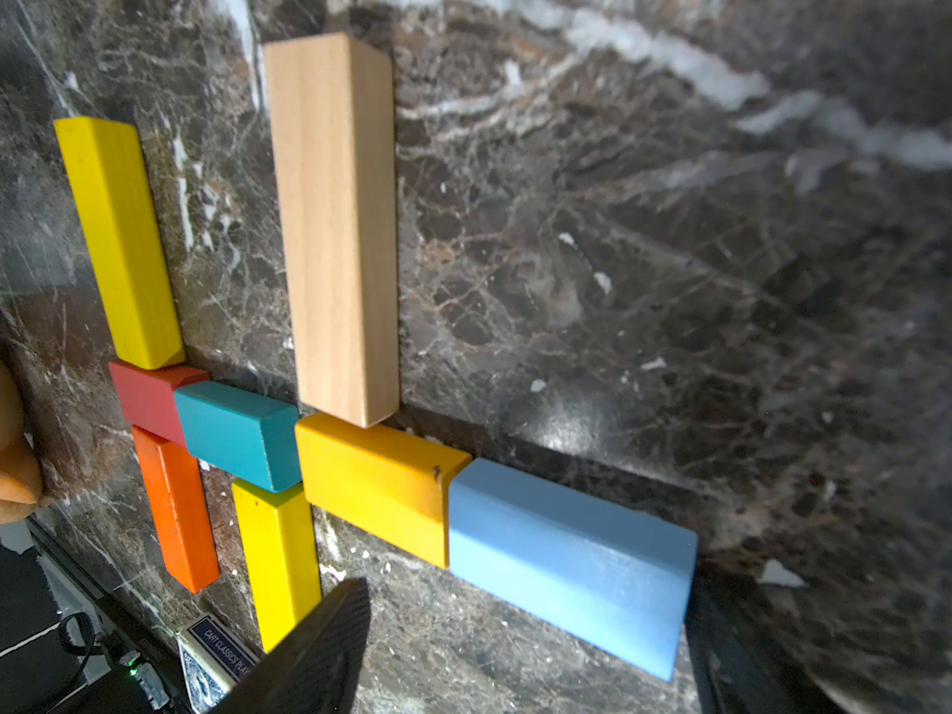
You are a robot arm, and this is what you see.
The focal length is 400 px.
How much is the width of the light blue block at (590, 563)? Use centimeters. approx. 3.2 cm
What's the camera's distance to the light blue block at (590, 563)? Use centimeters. approx. 9.1 cm
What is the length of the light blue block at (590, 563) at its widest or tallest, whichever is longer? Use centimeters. approx. 5.9 cm
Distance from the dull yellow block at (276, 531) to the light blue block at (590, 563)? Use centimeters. approx. 13.0 cm
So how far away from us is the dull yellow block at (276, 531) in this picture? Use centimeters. approx. 15.6 cm
